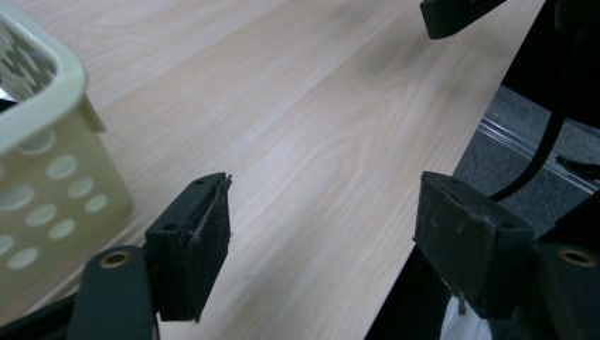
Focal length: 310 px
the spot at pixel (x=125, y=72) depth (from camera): 0.198 m
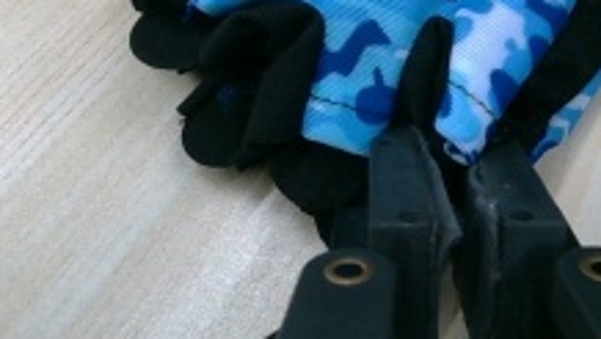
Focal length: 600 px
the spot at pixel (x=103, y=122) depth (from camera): 0.131 m
